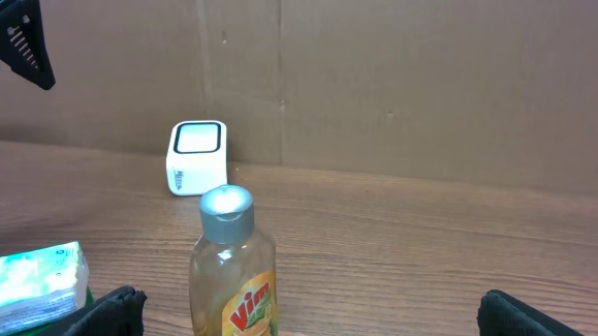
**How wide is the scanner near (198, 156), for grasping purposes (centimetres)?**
8.9 cm.

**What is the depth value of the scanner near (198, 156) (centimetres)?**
51.6 cm.

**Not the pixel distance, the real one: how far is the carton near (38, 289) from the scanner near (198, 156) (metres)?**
0.336 m.

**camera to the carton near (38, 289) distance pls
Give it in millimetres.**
197 mm.

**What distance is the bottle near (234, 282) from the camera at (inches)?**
7.8 in.

